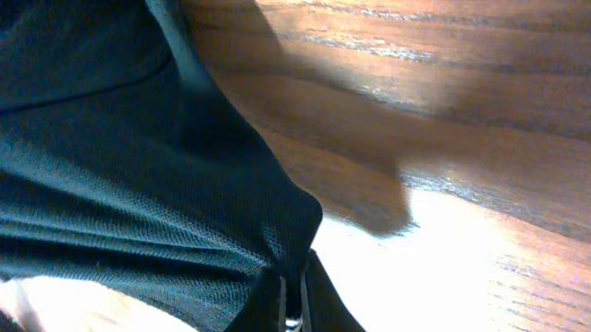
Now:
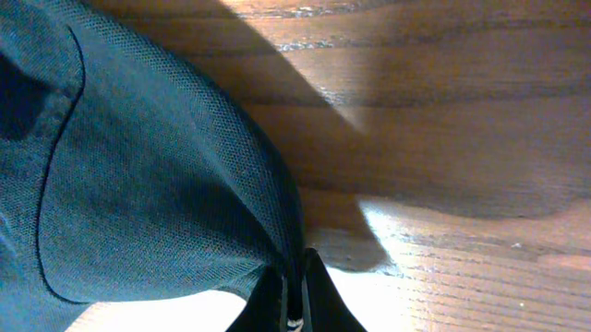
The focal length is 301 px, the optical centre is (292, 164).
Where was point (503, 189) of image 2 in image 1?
out of view
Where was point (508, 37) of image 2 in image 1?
out of view
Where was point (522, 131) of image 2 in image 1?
out of view
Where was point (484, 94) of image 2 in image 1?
out of view
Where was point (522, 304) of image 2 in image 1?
out of view
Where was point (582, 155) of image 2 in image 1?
out of view
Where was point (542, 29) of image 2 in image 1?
out of view
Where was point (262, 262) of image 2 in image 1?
on the gripper
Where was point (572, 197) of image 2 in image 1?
out of view
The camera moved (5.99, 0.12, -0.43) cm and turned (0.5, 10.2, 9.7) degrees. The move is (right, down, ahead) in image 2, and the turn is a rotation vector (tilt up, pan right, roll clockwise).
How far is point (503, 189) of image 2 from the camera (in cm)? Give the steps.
Match in image 1: out of view, so can't triangulate
Depth ≈ 9.2 cm
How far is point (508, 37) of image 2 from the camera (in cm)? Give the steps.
Match in image 1: out of view, so can't triangulate
Depth ≈ 7.9 cm
